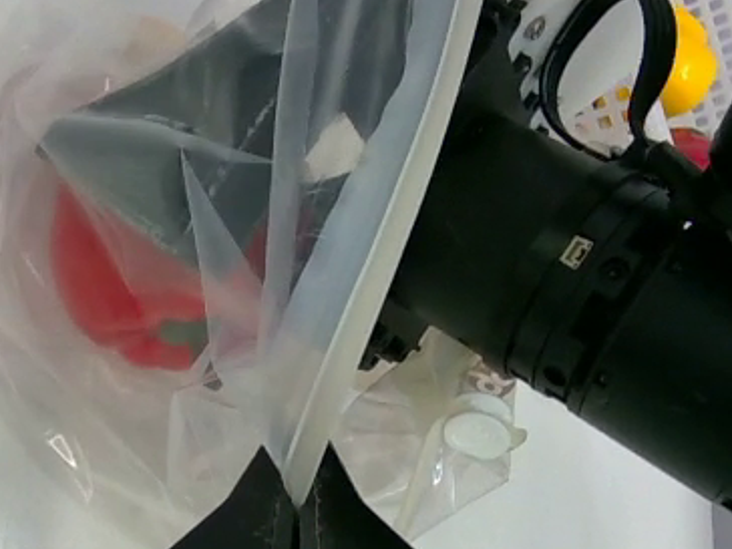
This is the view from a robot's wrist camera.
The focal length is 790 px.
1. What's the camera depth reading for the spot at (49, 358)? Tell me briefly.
That's 24.6 cm.
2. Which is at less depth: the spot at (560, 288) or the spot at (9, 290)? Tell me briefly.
The closer one is the spot at (560, 288).
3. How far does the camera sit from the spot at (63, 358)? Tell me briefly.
Looks like 24.8 cm.
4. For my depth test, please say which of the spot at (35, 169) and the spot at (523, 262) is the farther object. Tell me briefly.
The spot at (35, 169) sits farther back.
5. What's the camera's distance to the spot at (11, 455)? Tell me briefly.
The camera is 23.0 cm from the spot at (11, 455).
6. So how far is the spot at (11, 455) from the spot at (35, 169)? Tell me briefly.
approx 9.4 cm
